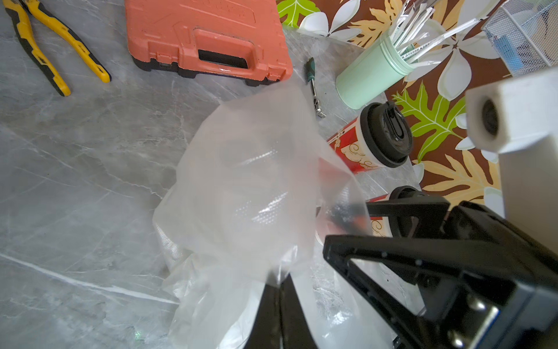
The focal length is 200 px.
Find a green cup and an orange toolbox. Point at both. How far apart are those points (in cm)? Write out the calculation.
Green cup: at (378, 68), depth ≈ 43.7 cm
Orange toolbox: at (189, 38), depth ≈ 29.0 cm
Offset across the image ≈ 35.9 cm
Depth offset = 43.7 − 29.0 = 14.7 cm
Total distance = √(offset across the image² + depth offset²) = √(35.9² + 14.7²) = 38.8 cm
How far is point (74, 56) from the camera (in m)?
0.265
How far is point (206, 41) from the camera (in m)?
0.315
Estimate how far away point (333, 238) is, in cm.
11.9
